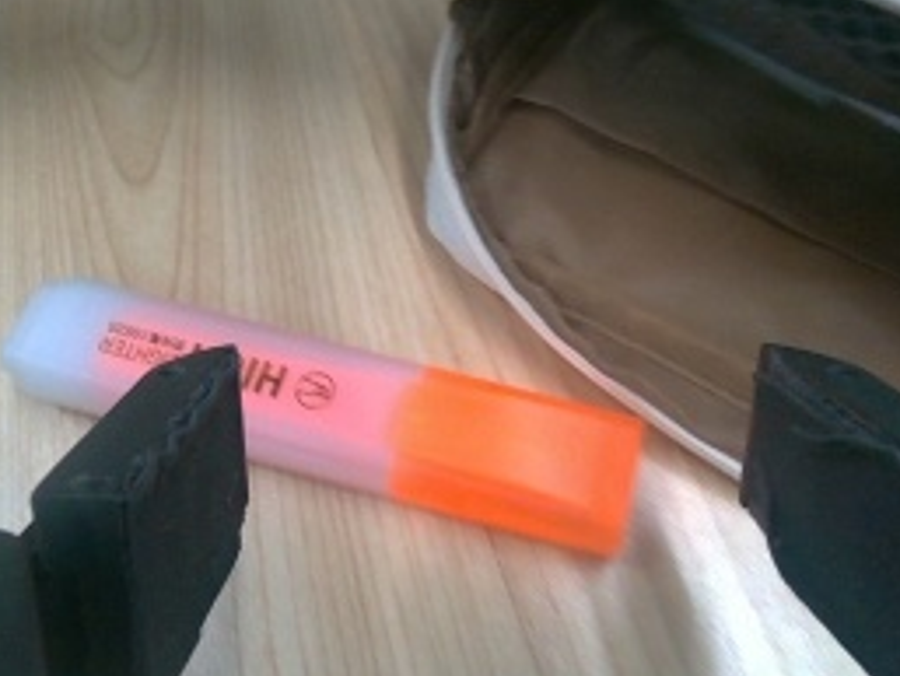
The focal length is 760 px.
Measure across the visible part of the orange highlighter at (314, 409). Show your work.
Real size ≈ 12.0 cm
Edge pixels: (11, 334), (633, 489)
Apparent size = √((633 − 11)² + (489 − 334)²) = 641 px
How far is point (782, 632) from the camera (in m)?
0.123
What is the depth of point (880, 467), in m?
0.073
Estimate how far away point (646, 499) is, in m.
0.135
